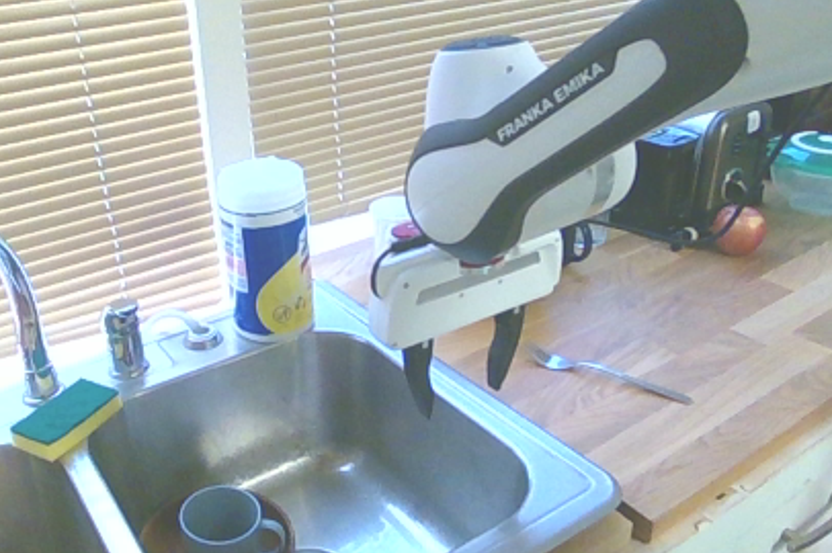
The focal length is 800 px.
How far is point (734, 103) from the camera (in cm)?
42.9
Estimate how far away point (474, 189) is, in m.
0.521
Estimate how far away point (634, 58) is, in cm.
42.9
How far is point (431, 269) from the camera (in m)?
0.684
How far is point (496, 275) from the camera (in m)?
0.730
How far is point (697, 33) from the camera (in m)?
0.404
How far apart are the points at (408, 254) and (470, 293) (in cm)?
7.6
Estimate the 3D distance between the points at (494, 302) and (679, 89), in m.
0.353
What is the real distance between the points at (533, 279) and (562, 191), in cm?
22.1
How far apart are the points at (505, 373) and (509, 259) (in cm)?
13.2
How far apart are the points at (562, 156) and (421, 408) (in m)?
0.369
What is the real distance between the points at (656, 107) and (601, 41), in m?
0.047
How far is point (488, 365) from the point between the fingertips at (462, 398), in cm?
4.5
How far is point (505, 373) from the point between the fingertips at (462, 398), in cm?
4.9
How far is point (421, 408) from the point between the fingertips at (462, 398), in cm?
4.9
